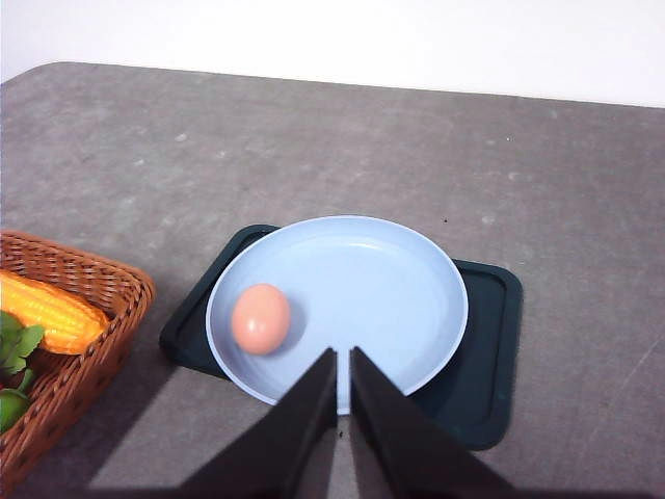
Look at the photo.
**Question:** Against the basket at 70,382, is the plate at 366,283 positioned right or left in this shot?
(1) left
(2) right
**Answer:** (2) right

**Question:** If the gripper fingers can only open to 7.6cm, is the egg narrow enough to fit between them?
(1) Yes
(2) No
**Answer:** (1) Yes

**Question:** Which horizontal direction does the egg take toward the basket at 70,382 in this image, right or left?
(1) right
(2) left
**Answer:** (2) left

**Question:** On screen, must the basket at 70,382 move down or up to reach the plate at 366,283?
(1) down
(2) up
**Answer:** (2) up

